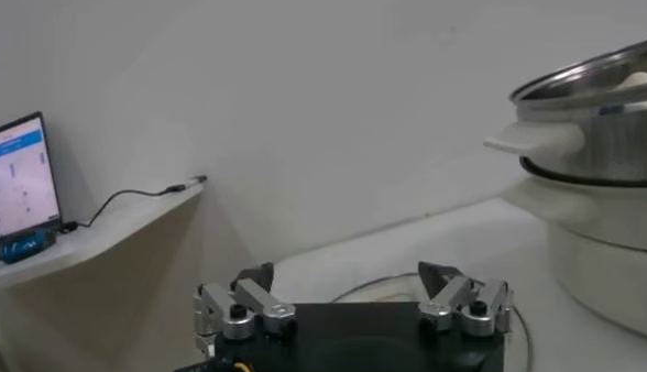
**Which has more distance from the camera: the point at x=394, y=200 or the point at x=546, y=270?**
the point at x=394, y=200

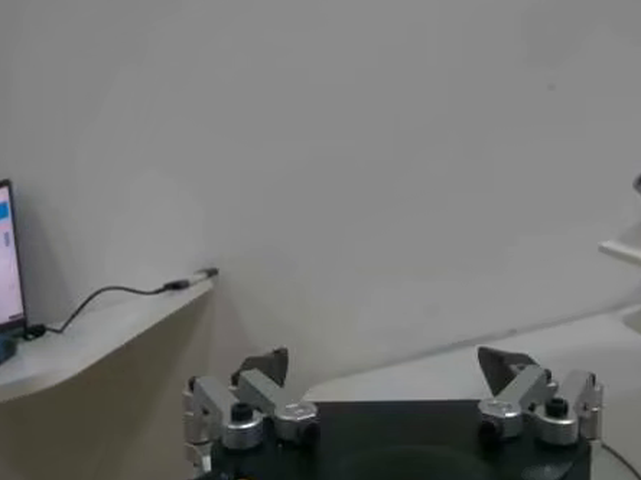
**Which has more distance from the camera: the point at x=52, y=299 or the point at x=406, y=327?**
the point at x=52, y=299

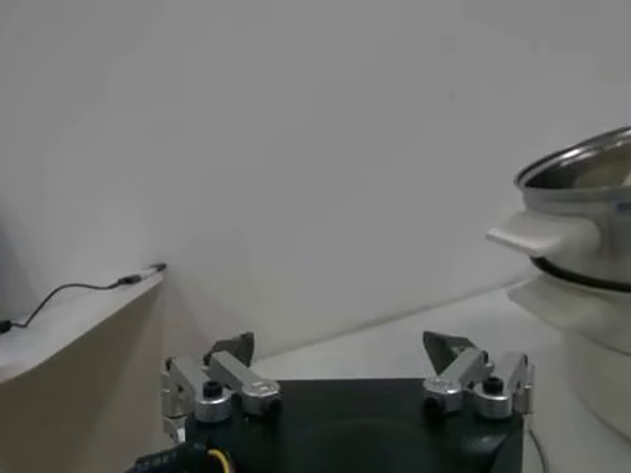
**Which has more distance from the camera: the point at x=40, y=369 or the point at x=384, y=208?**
the point at x=40, y=369

